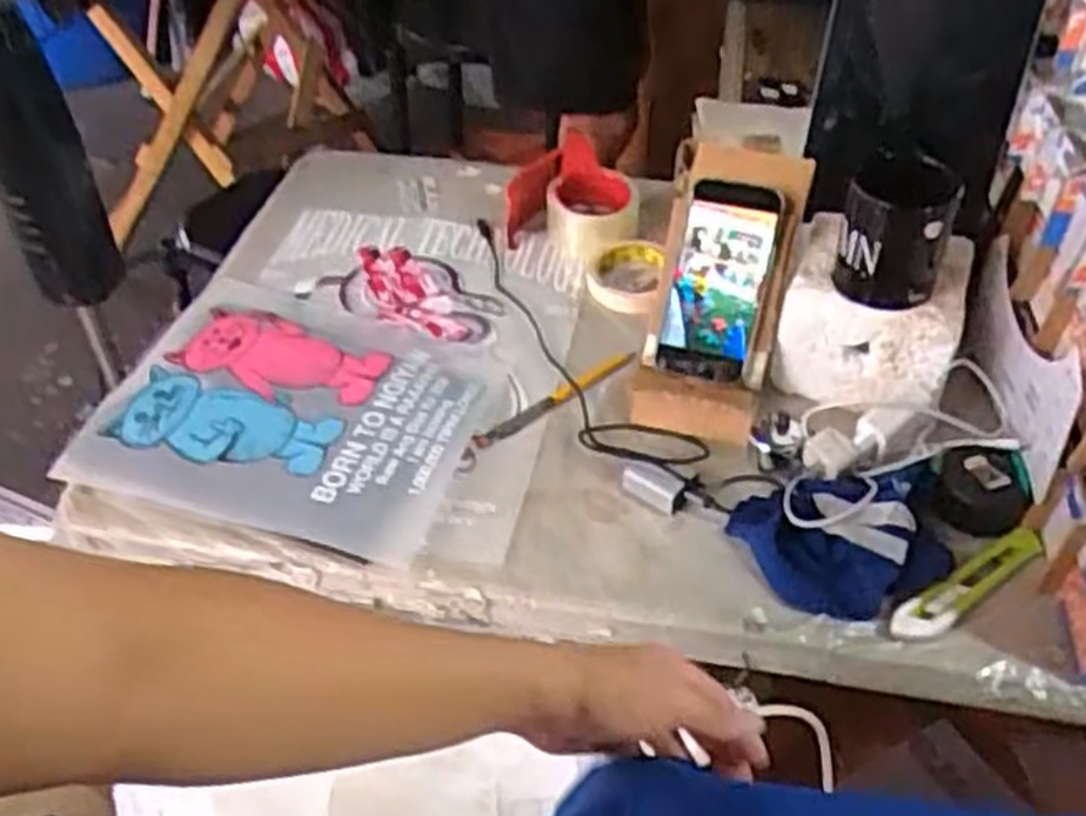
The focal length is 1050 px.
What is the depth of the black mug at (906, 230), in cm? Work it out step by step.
Opposite edges: (918, 153), (871, 307)
Physical span parallel to the image plane ≈ 12.7 cm
Span in pixels = sqrt((918 - 871)^2 + (307 - 153)^2) = 161 px
Distance from the camera = focal length * physical span / span in pixels = 1050 * 12.7 / 161 = 82.8 cm
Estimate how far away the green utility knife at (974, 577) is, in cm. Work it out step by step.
Opposite edges: (892, 637), (1039, 537)
Physical span parallel to the image plane ≈ 13.1 cm
Span in pixels = sqrt((1039 - 892)^2 + (637 - 537)^2) = 178 px
Distance from the camera = focal length * physical span / span in pixels = 1050 * 13.1 / 178 = 77.3 cm
